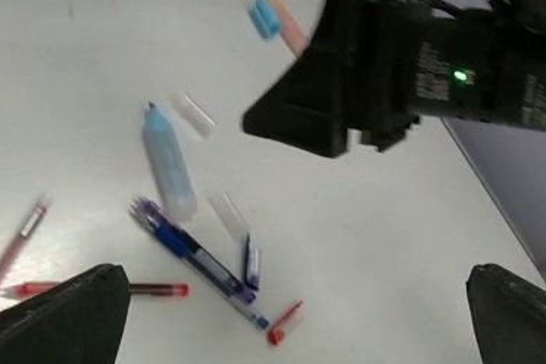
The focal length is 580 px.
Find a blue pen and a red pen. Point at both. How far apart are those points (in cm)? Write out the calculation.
Blue pen: pixel (175, 240), depth: about 42.8 cm
Red pen: pixel (31, 221), depth: about 37.2 cm
Gap across the image: about 8.2 cm
Depth gap = 42.8 - 37.2 = 5.6 cm
Straight-line distance = sqrt(gap across the image^2 + depth gap^2) = sqrt(8.2^2 + 5.6^2) = 9.9 cm
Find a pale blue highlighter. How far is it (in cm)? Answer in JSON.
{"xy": [178, 202], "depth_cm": 45.0}
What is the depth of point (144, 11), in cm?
53.5
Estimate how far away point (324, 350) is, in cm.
47.8
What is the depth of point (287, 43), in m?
0.652
